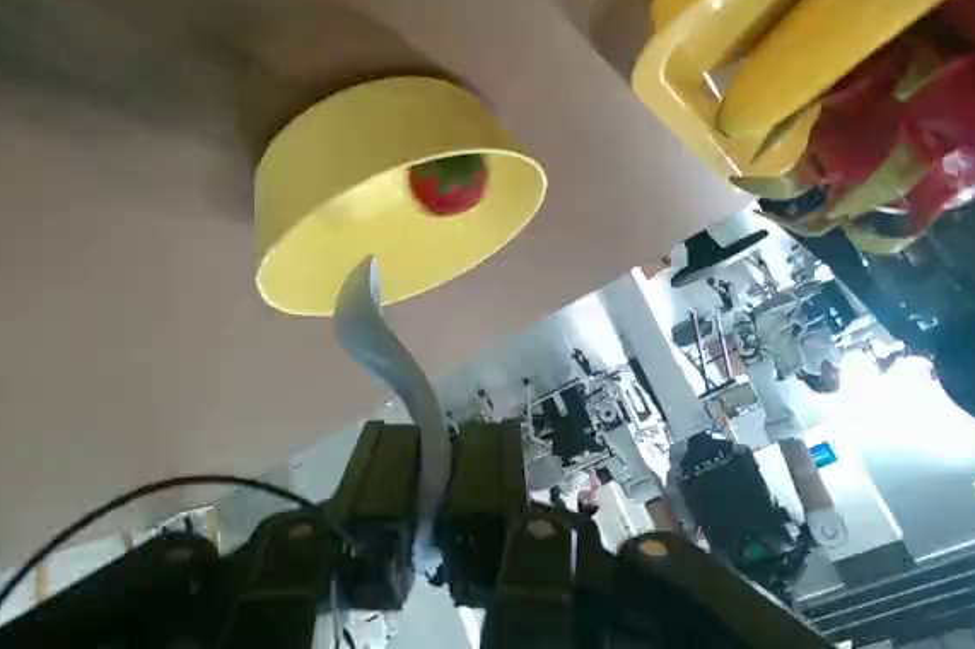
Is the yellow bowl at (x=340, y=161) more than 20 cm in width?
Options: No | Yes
No
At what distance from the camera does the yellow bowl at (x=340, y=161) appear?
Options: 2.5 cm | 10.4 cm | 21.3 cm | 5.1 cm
21.3 cm
